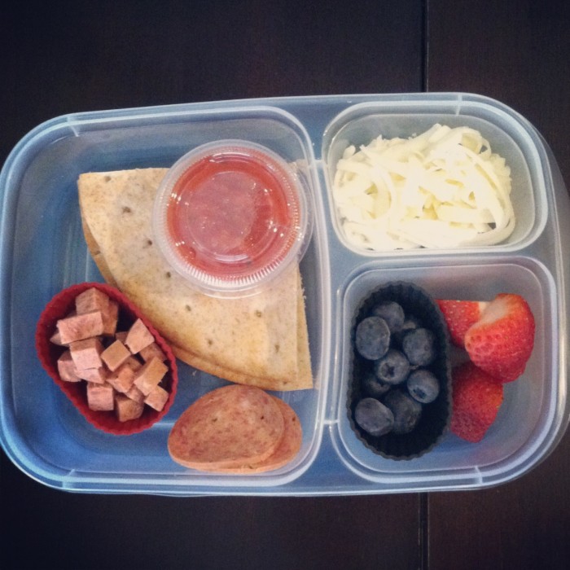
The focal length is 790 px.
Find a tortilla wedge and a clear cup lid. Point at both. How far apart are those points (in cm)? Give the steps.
Tortilla wedge: at (186, 310), depth ≈ 36.2 cm
Clear cup lid: at (231, 217), depth ≈ 35.5 cm
Offset in the image plane ≈ 4.7 cm
Depth offset = 36.2 − 35.5 = 0.7 cm
Straight-line distance = √(offset in the image plane² + depth offset²) = √(4.7² + 0.7²) = 4.8 cm
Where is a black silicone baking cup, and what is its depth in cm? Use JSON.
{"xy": [438, 367], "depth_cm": 34.8}
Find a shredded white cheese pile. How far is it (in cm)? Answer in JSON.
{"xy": [423, 191], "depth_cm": 36.6}
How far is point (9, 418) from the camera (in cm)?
36.7
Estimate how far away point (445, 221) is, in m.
0.364
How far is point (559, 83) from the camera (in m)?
0.381
